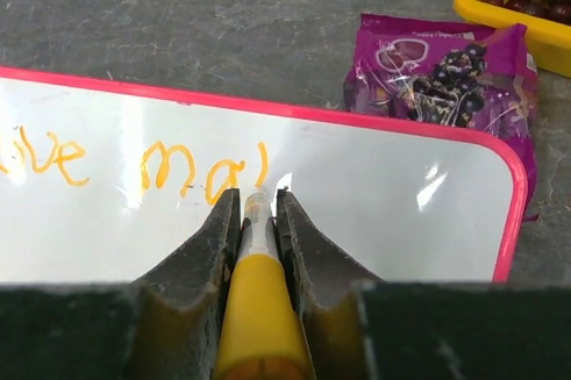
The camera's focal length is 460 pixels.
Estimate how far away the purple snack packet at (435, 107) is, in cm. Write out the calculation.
Real size ≈ 13.1 cm
Opposite edges: (344, 101), (534, 115)
Apparent size = √((534 − 344)² + (115 − 101)²) = 191 px
Distance = focal length × real size / apparent size = 460 × 13.1 / 191 = 31.5 cm
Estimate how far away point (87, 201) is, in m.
0.239
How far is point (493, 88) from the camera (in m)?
0.310
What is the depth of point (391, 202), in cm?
20.6
